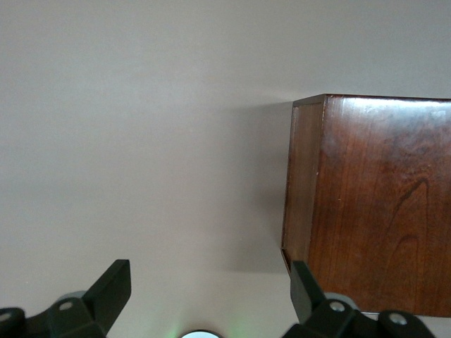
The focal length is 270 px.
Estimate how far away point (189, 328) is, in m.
0.70
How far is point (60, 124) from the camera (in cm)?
60.7
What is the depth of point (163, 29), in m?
0.56
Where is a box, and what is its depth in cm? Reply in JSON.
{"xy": [380, 204], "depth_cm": 40.7}
